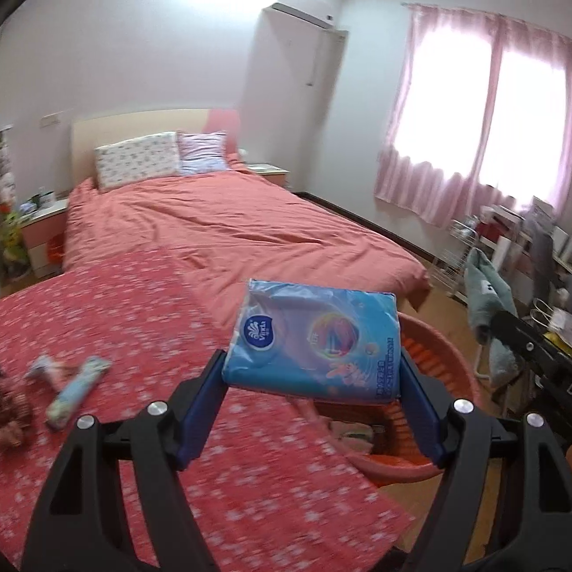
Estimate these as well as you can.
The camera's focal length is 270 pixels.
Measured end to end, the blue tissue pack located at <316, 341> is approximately 3 inches.
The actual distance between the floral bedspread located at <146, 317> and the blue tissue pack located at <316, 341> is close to 12 inches.
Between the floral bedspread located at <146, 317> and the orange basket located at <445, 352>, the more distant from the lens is the orange basket.
